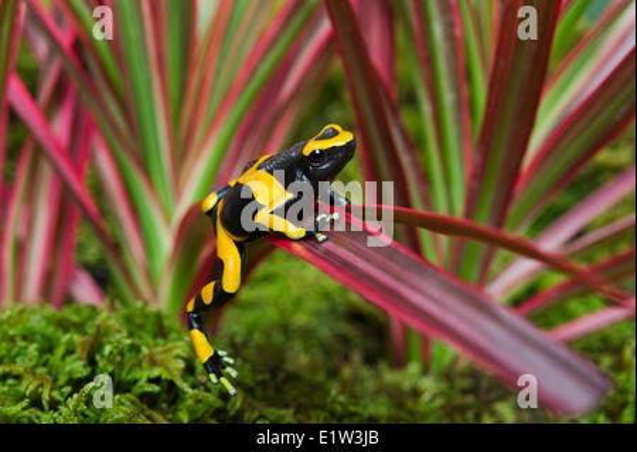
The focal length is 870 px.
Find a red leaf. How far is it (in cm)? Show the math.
Location: (455, 315)
Opposite edges: (271, 238), (602, 397)
Span in pixels = √((602 − 271)² + (397 − 238)²) = 367 px
True span ≈ 5.8 cm
Distance from the camera = focal length × true span ÷ span in pixels = 870 × 5.8 ÷ 367 = 13.7 cm
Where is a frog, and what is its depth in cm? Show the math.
Location: (259, 220)
Opposite edges: (194, 347), (333, 123)
Span in pixels = √((333 − 194)² + (347 − 123)²) = 264 px
True span ≈ 4.0 cm
Distance from the camera = focal length × true span ÷ span in pixels = 870 × 4.0 ÷ 264 = 13.2 cm
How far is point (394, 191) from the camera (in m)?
0.179
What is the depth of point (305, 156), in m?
0.132
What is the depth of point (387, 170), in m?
0.176
